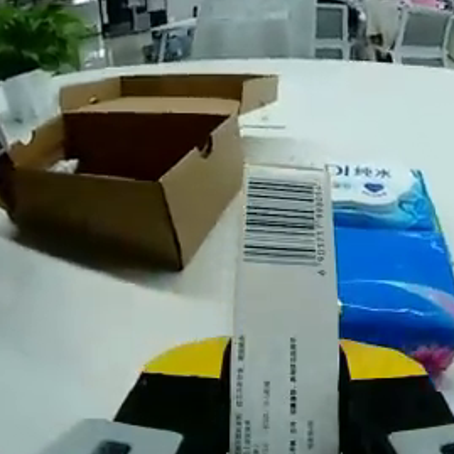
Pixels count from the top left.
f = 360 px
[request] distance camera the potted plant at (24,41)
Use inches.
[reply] 27.1 inches
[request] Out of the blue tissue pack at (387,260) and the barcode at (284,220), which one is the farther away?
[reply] The blue tissue pack
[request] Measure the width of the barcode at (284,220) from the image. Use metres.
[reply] 0.021 metres
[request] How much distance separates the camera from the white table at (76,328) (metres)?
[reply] 0.247 metres
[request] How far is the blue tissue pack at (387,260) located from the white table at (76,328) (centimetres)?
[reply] 24.9 centimetres
